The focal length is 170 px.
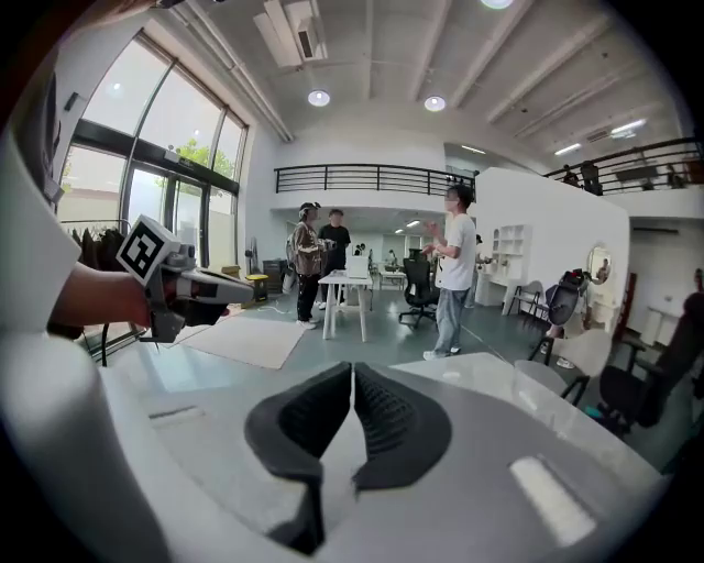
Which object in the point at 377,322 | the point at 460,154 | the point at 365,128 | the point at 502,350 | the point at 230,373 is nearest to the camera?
the point at 230,373

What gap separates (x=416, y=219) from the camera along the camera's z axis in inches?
213.79

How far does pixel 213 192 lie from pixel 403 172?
4913 mm

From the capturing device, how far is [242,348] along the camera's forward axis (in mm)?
1640

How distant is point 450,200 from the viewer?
52.78 inches

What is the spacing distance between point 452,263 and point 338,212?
211.1cm

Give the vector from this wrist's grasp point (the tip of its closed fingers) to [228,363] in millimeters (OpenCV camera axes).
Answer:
(-1269, 802, 1239)

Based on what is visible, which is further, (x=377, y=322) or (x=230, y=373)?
(x=377, y=322)

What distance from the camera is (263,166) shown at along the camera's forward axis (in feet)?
12.175

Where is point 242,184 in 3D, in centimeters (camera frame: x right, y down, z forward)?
(-267.4, -230.3, 323.0)

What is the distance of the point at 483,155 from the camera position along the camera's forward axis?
15.180ft

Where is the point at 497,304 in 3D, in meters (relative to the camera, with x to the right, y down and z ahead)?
(3.464, 0.588, 3.226)

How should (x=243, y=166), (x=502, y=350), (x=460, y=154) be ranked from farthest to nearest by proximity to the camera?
(x=460, y=154) → (x=243, y=166) → (x=502, y=350)

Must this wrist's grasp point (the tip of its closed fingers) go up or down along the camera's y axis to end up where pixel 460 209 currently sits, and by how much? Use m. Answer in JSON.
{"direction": "up", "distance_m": 0.705}

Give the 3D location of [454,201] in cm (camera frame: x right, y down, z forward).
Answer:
(93.5, -72.0, 131.1)

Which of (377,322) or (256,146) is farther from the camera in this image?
(256,146)

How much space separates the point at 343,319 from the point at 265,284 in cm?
208.4

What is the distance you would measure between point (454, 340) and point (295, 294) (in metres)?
3.586

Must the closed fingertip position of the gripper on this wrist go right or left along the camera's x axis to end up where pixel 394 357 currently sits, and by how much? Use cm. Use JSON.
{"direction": "right", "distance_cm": 44.7}

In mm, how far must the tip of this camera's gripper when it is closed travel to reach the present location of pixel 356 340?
2050

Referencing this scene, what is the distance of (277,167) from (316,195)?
1.710 metres

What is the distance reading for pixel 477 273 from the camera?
3.373m

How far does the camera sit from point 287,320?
8.216 ft

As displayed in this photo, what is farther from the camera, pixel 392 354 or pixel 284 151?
pixel 284 151

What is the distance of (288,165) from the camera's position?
4.320m

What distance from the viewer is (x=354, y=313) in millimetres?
2923

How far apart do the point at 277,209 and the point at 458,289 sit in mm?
5066
